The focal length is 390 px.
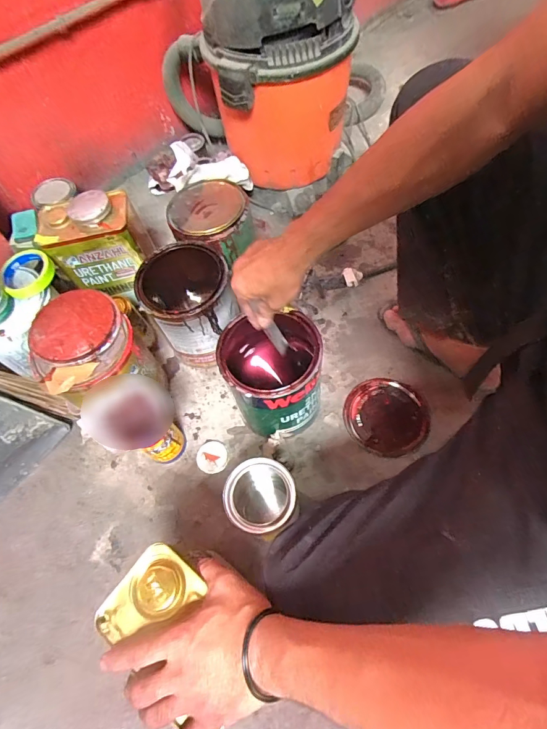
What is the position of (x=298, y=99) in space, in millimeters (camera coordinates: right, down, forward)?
(50, -520, 761)

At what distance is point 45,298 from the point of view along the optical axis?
0.653m

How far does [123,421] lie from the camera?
60.8 cm

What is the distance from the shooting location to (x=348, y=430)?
72.9 centimetres

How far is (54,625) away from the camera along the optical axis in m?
0.595

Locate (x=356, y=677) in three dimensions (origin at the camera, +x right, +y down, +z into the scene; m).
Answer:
(0.051, 0.192, 0.238)

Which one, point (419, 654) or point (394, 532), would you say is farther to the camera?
point (394, 532)

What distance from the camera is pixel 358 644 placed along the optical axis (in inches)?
10.17

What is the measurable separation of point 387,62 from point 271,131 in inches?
29.79

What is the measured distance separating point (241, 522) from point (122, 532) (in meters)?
0.246

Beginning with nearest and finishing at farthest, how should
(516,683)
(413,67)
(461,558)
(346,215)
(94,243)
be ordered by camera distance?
(516,683), (461,558), (346,215), (94,243), (413,67)

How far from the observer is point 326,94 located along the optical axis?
0.776 meters

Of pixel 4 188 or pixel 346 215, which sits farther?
pixel 4 188

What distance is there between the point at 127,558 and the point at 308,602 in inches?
16.00

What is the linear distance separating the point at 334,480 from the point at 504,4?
1.647 meters

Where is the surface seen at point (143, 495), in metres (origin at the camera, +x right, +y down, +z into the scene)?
(-0.233, 0.234, 0.692)

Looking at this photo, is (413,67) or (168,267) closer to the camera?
(168,267)

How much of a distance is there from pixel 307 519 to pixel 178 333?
388mm

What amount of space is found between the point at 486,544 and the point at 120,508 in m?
0.575

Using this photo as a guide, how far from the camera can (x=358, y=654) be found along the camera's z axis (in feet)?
0.819

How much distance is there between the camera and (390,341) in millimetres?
817

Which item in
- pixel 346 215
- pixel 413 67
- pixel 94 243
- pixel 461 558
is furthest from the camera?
pixel 413 67

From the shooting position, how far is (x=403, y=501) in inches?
15.40
